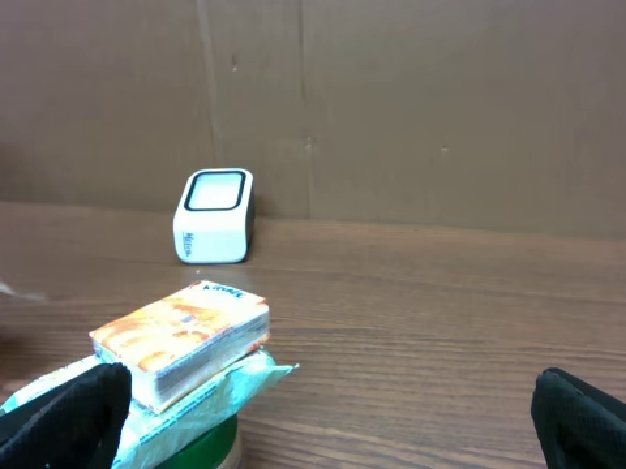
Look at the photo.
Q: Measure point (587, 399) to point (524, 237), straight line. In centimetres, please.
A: roughly 54.8 centimetres
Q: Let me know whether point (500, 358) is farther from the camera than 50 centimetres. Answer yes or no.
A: no
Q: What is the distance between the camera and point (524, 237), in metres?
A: roughly 0.565 metres
